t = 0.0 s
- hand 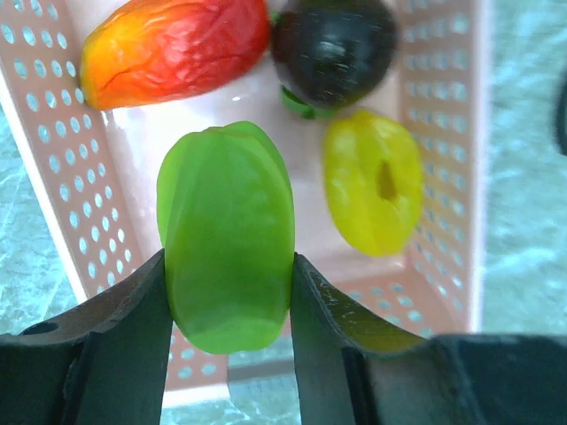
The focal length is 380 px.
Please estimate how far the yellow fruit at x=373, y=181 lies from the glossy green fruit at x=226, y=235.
Roughly 4.9 inches in a straight line.
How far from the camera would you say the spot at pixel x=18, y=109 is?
About 6.0 inches from the camera.
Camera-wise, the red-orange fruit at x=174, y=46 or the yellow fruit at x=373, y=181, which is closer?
The red-orange fruit is nearer.
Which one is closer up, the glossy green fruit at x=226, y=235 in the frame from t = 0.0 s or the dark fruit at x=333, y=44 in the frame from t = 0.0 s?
The glossy green fruit.
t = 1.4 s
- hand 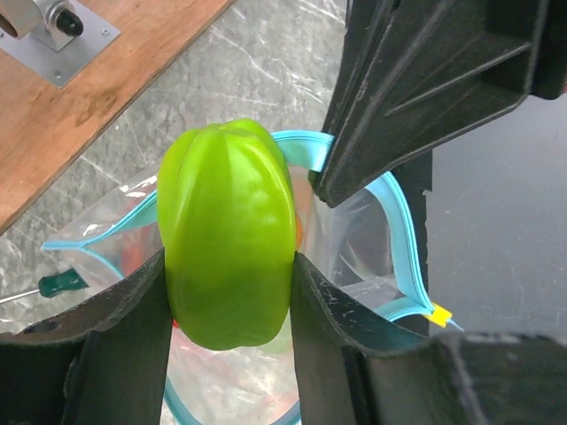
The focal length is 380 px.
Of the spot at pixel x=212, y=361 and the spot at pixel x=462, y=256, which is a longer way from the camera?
The spot at pixel x=462, y=256 is the farther one.
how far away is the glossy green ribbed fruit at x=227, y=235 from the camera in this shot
Approximately 4.8 inches.
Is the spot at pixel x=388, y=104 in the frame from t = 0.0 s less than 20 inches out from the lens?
Yes
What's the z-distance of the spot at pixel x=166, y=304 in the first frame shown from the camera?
Maybe 3.5 inches.
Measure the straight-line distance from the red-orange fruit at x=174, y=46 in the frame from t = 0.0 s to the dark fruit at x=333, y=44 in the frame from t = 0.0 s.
My estimate is 3.0 inches.
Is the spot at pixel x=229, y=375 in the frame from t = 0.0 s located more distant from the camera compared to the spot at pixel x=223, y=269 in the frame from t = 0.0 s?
Yes
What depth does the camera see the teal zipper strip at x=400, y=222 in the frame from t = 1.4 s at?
Roughly 6.6 inches.
